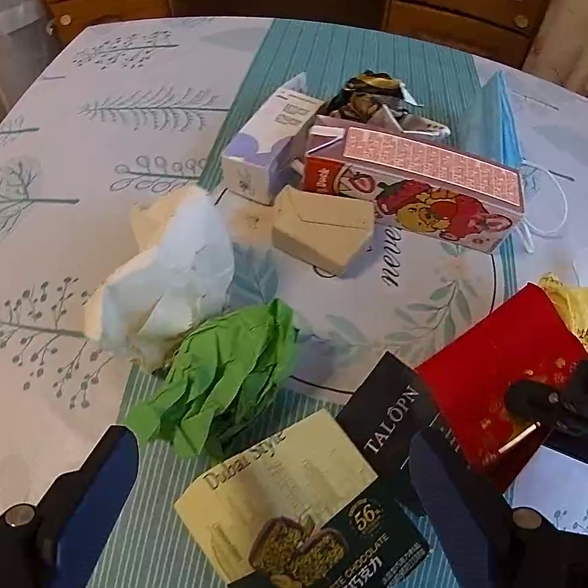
width (the green crumpled paper):
0.050 m.
camera range to the strawberry milk carton:
0.210 m.
depth of the green crumpled paper:
0.177 m.
the bench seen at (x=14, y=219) compared to the chocolate wrapper, nearer:
The chocolate wrapper.
length estimate for the green crumpled paper:
0.079 m.
point-to-point distance the white tissue wad seen at (x=170, y=286)–the strawberry milk carton seen at (x=432, y=184):
0.151 m.
